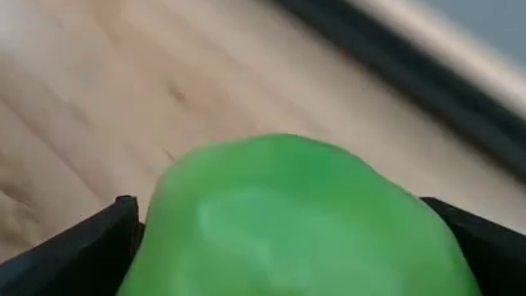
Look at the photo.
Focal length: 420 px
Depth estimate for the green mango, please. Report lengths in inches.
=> 2.5
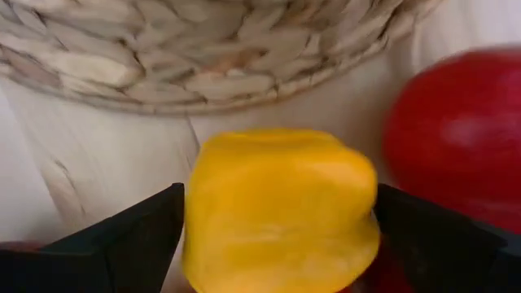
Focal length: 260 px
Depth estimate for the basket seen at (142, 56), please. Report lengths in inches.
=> 5.2
